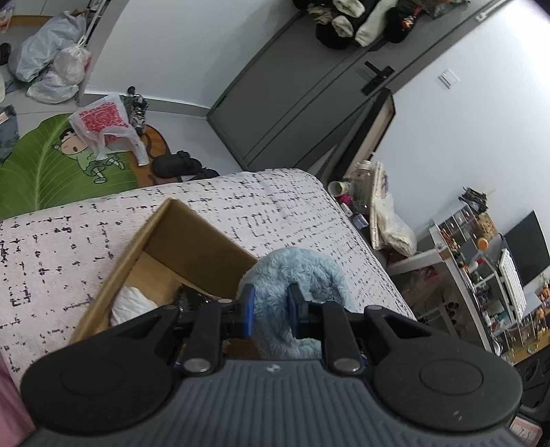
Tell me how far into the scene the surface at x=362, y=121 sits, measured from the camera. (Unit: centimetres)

Roughly 83.2 cm from the viewpoint.

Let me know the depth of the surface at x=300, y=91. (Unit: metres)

About 1.253 m.

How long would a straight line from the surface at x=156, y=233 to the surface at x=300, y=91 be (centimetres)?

The distance is about 128.5 cm.

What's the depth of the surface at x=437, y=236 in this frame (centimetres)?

Looks like 83.0 cm.

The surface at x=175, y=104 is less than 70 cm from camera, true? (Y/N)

N

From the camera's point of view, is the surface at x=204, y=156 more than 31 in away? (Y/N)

Y

